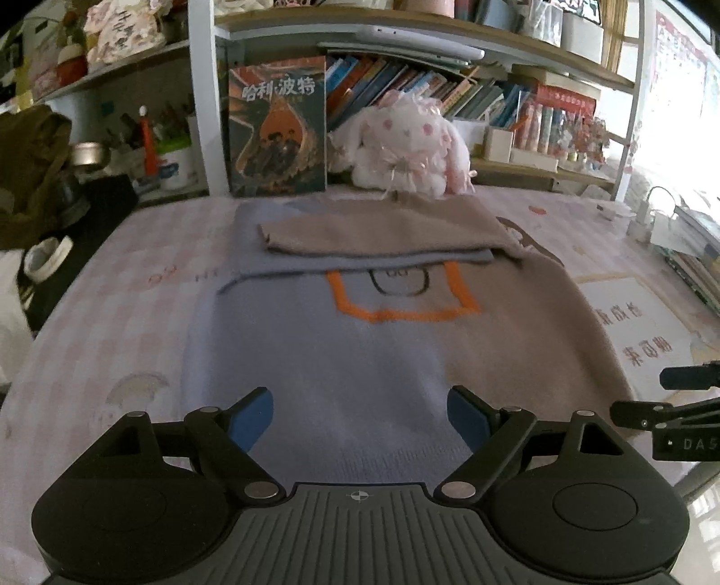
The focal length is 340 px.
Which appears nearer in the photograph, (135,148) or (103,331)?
(103,331)

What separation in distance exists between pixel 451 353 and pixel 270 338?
5.85 inches

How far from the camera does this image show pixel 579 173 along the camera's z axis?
64.2 centimetres

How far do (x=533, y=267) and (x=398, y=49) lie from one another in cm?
43.8

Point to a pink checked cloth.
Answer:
(126, 288)

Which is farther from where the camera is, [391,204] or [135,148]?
[135,148]

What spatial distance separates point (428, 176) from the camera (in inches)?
19.83

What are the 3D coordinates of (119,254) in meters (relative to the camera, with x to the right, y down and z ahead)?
(-0.355, -0.083, 0.395)

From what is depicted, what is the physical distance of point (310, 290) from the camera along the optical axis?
0.322 m

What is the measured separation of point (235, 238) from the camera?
37.5 cm

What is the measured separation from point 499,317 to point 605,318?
14.9 cm

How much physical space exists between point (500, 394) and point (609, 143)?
801 mm

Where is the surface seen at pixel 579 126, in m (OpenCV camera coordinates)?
(0.513, -0.434, 0.579)

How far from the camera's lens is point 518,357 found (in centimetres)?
25.7

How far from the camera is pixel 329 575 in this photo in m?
0.039

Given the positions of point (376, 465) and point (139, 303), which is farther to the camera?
point (139, 303)

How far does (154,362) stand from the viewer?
0.252m

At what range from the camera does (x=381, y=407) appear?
22.4cm
